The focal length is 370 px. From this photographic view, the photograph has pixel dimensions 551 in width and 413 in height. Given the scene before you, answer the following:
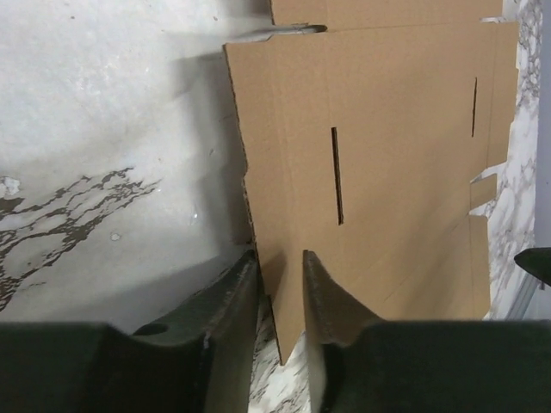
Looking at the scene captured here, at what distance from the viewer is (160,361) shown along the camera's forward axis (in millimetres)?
44

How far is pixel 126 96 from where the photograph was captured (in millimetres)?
112

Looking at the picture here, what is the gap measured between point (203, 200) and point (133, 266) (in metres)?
0.032

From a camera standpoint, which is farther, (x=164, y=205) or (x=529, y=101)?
(x=529, y=101)

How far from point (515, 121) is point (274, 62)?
0.396 meters

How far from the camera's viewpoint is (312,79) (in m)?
0.158

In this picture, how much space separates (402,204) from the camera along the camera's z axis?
0.232 m

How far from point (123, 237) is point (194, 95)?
5.1 centimetres

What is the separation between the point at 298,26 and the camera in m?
0.155

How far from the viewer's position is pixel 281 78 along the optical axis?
0.145 metres

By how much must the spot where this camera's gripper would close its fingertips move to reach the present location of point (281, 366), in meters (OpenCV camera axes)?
(0.001, 0.053, 0.021)

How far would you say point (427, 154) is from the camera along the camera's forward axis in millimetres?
247

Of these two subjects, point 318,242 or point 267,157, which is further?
point 318,242

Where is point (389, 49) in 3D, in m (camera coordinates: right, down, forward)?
(0.061, -0.084, 0.197)

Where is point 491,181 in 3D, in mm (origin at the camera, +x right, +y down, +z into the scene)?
(213, -24, 354)

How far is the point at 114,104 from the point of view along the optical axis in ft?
0.359

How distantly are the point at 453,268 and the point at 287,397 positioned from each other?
0.664 ft

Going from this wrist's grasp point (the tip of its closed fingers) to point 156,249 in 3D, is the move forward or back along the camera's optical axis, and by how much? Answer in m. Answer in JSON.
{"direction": "back", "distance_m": 0.025}

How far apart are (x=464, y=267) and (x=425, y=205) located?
114 mm

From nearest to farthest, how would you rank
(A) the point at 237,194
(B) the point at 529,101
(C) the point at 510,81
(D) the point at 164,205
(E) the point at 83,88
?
(E) the point at 83,88, (D) the point at 164,205, (A) the point at 237,194, (C) the point at 510,81, (B) the point at 529,101

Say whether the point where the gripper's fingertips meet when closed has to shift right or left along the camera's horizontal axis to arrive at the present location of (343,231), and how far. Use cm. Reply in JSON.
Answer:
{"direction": "right", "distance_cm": 3.4}

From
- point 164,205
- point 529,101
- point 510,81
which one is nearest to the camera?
point 164,205

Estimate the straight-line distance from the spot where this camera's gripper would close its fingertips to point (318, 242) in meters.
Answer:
0.034

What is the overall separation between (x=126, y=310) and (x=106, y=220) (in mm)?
29

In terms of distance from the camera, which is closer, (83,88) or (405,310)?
(83,88)

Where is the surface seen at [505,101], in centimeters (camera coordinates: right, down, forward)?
(22.5, -10.3, 35.0)

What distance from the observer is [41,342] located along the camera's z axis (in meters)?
0.034
